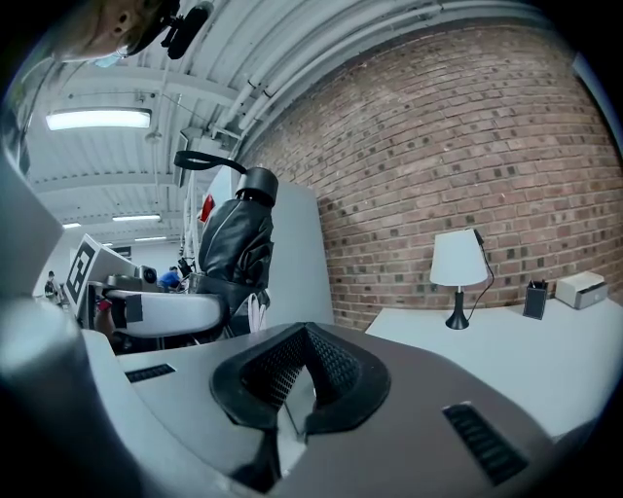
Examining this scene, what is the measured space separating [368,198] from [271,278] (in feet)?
2.132

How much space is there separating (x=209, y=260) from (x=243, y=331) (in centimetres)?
6.5

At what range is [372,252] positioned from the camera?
769 mm

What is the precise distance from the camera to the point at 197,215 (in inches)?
32.58

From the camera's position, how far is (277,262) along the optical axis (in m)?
0.625

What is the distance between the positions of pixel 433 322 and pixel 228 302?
750 mm

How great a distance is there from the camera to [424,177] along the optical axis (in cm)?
54.8

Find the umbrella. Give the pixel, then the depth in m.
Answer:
(236, 243), 0.112 m

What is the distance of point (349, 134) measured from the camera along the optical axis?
76.0 centimetres

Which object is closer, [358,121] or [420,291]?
[420,291]

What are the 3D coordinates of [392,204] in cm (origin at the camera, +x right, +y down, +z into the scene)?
(42.5, -22.9, 67.1)

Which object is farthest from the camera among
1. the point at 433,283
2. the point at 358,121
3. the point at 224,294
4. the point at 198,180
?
the point at 198,180

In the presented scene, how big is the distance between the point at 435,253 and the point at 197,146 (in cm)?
244.8

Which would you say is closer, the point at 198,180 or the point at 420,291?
the point at 420,291

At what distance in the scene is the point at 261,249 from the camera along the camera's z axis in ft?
0.406

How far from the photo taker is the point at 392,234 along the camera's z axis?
0.688 m

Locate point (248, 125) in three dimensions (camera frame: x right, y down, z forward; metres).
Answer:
(-0.622, -1.270, 1.173)

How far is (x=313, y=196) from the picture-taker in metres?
0.886
